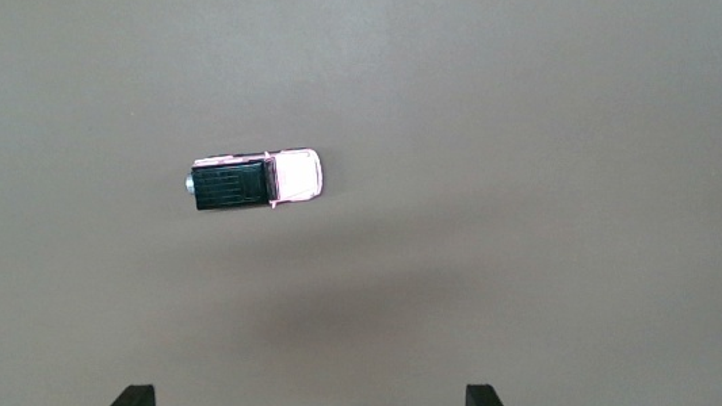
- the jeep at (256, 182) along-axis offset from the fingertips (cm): 34
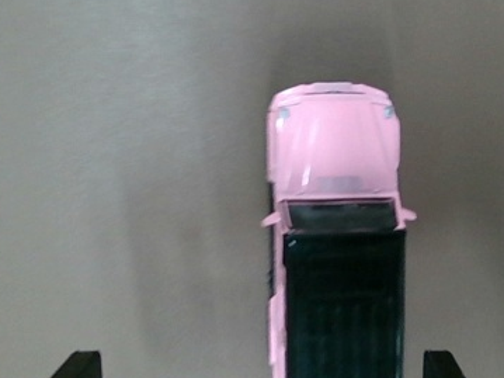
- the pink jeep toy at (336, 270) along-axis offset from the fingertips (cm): 2
